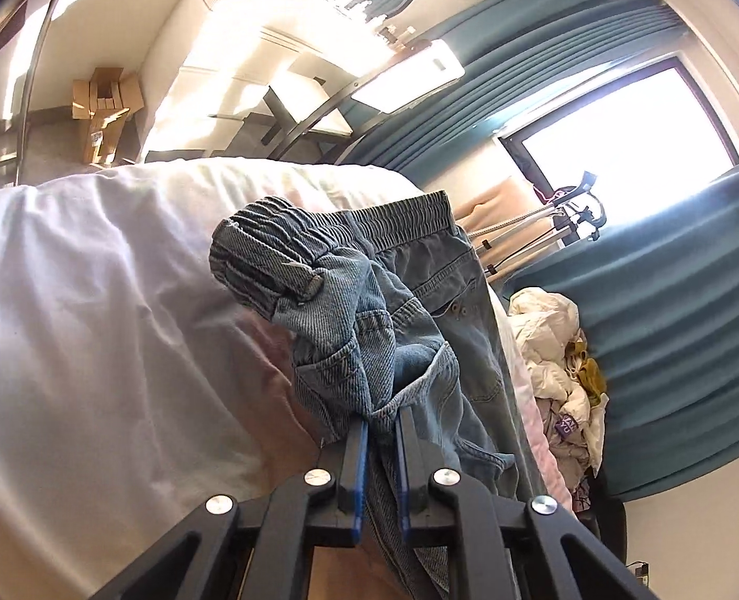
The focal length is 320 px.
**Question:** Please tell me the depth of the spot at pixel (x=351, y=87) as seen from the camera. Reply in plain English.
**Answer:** Estimated at 32.4 inches.

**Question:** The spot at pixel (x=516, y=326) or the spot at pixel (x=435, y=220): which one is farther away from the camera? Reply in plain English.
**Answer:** The spot at pixel (x=516, y=326), it's more distant.

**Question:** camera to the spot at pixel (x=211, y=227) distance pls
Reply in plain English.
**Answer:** 8.6 inches or so.

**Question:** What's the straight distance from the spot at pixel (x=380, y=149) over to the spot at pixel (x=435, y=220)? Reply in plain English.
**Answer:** roughly 55.8 inches

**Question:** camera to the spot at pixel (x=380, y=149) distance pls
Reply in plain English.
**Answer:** Depth: 62.6 inches.

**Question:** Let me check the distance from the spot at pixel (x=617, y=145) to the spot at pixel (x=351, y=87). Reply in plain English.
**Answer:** About 54.5 inches, straight-line.

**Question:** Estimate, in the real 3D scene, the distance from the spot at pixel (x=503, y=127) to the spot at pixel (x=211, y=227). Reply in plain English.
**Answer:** Roughly 63.1 inches in a straight line.

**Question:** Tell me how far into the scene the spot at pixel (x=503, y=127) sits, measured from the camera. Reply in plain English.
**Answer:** I'd say 53.1 inches.

